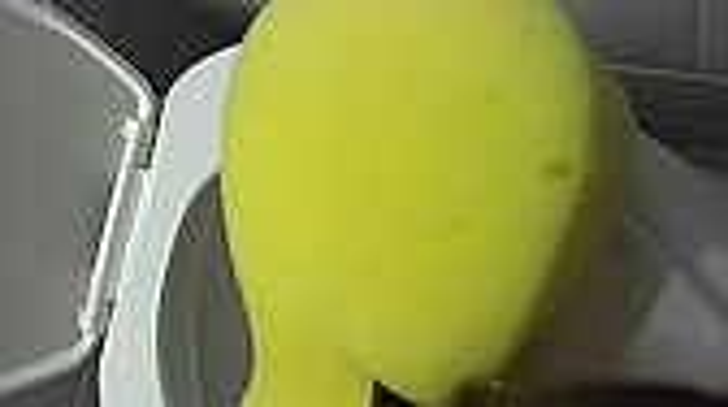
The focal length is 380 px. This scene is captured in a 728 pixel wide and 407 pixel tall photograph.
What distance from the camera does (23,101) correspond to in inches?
12.19

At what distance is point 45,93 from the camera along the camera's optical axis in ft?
1.034

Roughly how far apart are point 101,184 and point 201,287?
0.135 metres

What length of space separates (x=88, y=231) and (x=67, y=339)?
0.375 feet

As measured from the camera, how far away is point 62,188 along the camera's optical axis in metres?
0.341

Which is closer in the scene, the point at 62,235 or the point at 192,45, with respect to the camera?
the point at 62,235

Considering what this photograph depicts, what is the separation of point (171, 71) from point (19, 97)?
367 millimetres

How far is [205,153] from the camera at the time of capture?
31.8cm

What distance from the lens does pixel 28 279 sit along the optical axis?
0.345 metres

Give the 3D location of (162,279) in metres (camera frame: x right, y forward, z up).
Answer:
(-0.171, 0.338, -0.065)

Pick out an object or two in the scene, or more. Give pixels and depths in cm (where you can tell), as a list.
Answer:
- sponge (409, 197)
- raised lid (58, 197): 34.1 cm
- seat (158, 218): 34.4 cm

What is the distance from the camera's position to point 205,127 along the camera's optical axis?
320 mm

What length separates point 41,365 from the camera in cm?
36.2

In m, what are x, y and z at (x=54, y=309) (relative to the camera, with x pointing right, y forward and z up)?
(-0.288, 0.361, -0.099)

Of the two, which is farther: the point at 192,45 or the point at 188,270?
the point at 192,45

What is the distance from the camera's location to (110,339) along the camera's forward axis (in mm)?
364

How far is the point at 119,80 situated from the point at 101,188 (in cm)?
10.2
